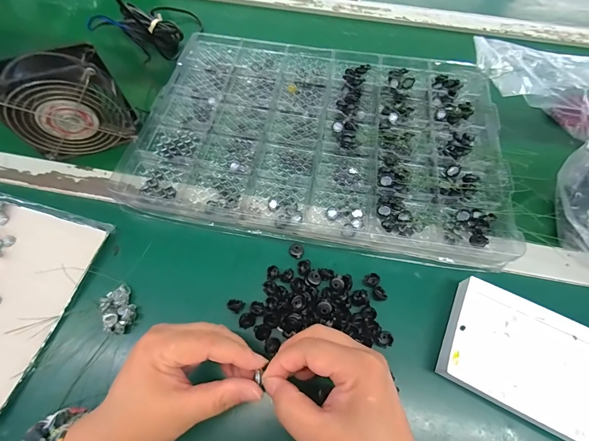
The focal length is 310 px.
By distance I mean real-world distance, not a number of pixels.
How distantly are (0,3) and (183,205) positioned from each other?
0.89 metres

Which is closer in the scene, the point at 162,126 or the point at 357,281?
the point at 357,281

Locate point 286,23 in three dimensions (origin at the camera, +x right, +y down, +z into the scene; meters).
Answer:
(-0.014, -0.356, 0.559)

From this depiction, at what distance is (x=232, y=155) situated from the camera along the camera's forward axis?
0.39m

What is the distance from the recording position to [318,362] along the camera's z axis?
0.19 metres

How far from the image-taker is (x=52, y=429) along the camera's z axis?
218 millimetres

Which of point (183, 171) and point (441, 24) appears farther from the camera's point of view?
point (441, 24)

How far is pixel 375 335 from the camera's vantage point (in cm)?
30.0

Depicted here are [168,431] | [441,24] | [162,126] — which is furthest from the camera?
[441,24]

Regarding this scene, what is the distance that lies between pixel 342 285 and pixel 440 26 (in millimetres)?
521

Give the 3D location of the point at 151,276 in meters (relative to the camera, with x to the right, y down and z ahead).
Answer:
(-0.154, 0.060, 0.334)

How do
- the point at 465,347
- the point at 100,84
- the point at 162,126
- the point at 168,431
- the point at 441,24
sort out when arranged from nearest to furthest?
the point at 168,431 < the point at 465,347 < the point at 100,84 < the point at 162,126 < the point at 441,24

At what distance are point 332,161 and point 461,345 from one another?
0.800ft

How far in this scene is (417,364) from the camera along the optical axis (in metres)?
0.30

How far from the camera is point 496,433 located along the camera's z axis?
0.27 metres

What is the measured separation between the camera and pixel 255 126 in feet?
1.38

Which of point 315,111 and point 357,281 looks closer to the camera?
point 357,281

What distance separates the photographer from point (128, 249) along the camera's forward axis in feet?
1.13

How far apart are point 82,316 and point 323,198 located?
28.5 centimetres

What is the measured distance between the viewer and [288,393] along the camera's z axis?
7.55 inches

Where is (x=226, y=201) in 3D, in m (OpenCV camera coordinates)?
(-0.078, -0.022, 0.358)

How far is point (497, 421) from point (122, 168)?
0.46 m

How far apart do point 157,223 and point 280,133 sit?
0.625ft
